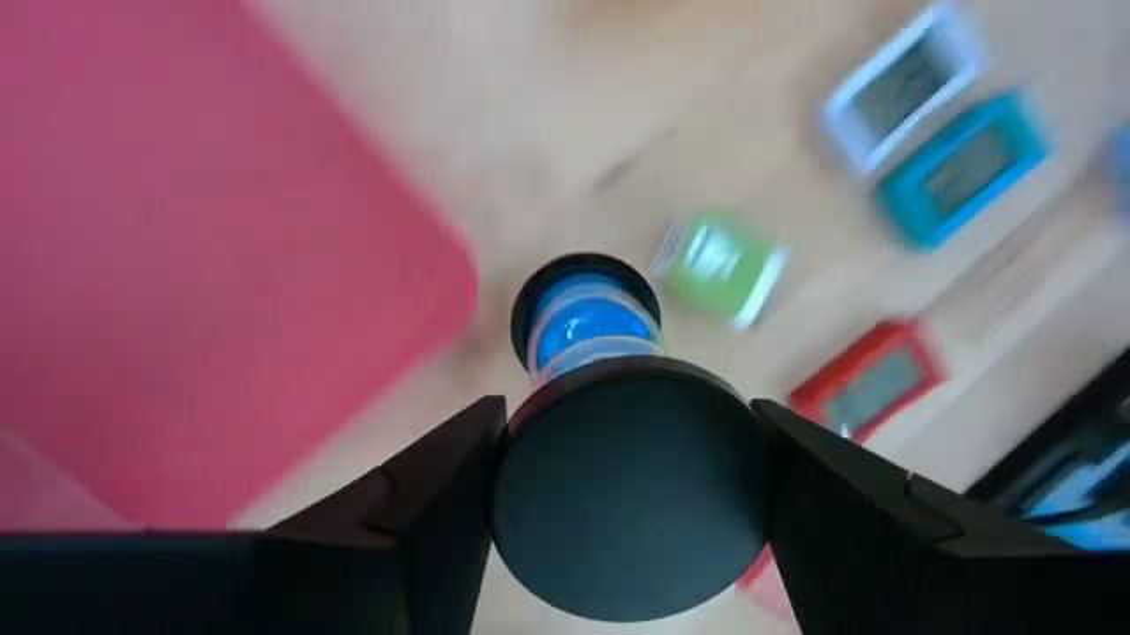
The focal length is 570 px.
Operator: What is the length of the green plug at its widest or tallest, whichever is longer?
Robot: Approx. 48 mm
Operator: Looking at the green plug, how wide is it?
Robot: Approx. 34 mm
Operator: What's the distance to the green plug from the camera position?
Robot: Approx. 207 mm
